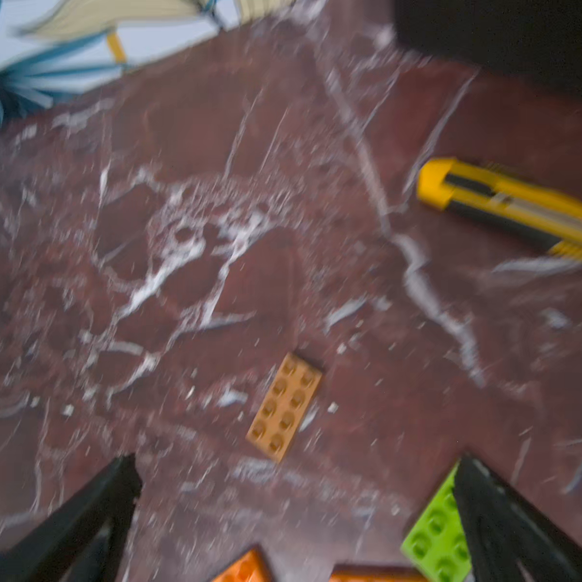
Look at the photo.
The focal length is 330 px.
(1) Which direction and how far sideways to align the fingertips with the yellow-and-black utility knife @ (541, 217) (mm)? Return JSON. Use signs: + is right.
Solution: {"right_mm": 155}
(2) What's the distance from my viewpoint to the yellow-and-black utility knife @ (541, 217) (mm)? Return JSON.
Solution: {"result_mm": 207}
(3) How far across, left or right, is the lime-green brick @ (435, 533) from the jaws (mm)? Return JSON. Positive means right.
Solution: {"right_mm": 82}
